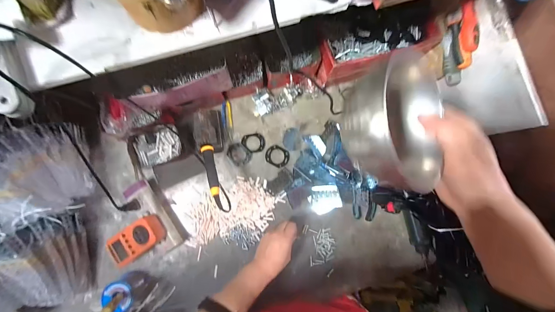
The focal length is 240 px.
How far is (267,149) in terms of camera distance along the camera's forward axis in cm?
60.3

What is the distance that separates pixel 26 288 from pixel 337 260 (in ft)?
2.040

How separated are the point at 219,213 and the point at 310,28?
51.3 cm

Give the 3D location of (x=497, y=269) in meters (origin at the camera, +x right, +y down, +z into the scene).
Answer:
(0.220, 0.113, 0.241)

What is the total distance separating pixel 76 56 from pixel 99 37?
3.6 cm

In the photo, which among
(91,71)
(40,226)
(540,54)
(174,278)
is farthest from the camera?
(174,278)

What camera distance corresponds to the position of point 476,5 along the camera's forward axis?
1.544 feet

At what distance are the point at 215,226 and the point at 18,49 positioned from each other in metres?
0.439

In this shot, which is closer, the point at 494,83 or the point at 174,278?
the point at 494,83

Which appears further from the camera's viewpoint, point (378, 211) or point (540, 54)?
point (378, 211)

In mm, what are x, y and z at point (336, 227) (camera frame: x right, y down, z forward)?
(141, 172, 578)

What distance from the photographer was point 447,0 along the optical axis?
0.523m

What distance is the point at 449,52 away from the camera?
534mm

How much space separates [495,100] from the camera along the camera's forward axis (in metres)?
0.485

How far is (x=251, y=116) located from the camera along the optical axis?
2.006 ft

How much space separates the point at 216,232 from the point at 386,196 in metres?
0.411

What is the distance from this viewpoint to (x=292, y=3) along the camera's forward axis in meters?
0.327

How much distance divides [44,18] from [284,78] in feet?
1.361

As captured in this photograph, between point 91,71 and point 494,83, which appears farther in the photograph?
point 494,83

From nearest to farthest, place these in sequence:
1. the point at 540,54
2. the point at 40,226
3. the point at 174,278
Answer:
the point at 540,54 → the point at 40,226 → the point at 174,278

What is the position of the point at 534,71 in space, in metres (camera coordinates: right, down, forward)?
(0.442, -0.145, 0.414)

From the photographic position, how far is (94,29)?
30.6 cm

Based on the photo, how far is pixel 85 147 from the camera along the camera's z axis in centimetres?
55.7
